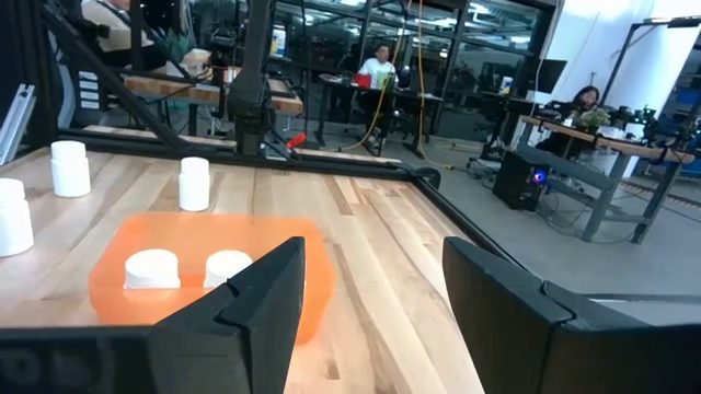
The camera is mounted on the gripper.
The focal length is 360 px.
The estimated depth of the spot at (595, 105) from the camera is 3.31 m.
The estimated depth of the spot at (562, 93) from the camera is 3.70 m.
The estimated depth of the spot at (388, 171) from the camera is 0.82 m.
